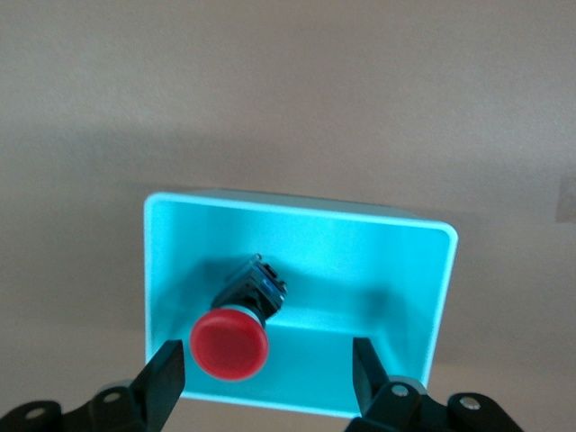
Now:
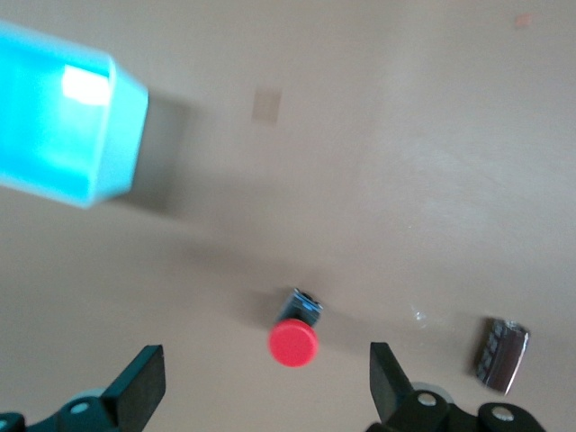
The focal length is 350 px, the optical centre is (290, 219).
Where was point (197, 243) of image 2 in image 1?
[480, 389]
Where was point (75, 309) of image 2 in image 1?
out of view
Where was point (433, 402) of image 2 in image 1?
on the gripper
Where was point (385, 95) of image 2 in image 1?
out of view
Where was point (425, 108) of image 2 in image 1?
out of view
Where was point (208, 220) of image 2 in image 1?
[495, 361]
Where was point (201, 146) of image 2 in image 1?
[482, 269]
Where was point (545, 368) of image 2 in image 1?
out of view
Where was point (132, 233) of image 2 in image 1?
hidden
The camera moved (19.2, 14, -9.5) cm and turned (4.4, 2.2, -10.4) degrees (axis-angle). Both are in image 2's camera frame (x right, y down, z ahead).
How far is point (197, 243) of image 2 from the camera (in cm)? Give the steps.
Match in image 1: (480, 389)
Lens distortion: small
Without the rotation = (480, 389) rotated by (-4.4, -2.2, 10.4) degrees = (434, 452)
Parallax in x = 434 - 197 = 237 px
Pixels from centre = 434 - 290 = 144 px
Depth = (focal length * move right - pixels from centre * move ahead) / parallax = (350 * 19.2 - 144 * (-9.5)) / 237 = (6720 - (-1368)) / 237 = 8088 / 237 = 34.1 cm
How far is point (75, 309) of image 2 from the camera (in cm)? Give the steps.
Match in image 1: out of view, so can't triangulate
Depth ~ 35.4 cm
